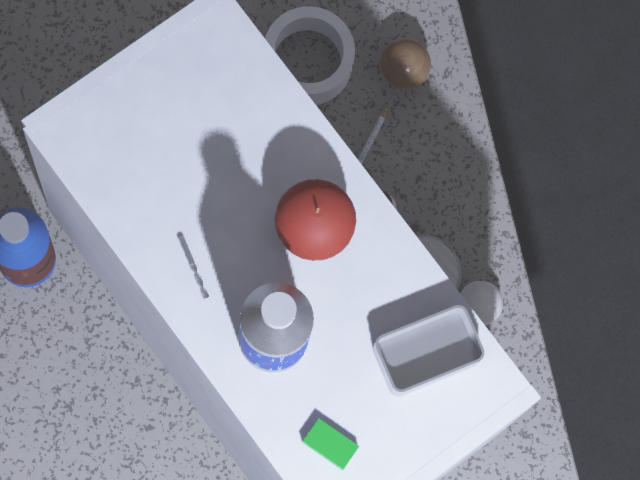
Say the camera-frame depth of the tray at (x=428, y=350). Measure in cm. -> 195 cm.
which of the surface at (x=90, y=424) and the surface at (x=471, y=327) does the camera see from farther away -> The surface at (x=90, y=424).
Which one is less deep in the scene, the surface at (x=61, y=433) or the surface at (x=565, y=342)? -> The surface at (x=61, y=433).
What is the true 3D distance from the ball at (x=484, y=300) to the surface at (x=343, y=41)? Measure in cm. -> 33 cm.
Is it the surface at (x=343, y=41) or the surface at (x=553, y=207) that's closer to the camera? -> The surface at (x=343, y=41).
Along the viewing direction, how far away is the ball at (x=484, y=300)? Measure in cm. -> 228 cm.
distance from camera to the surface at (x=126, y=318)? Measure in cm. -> 231 cm.
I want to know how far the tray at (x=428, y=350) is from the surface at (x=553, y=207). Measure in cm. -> 133 cm.
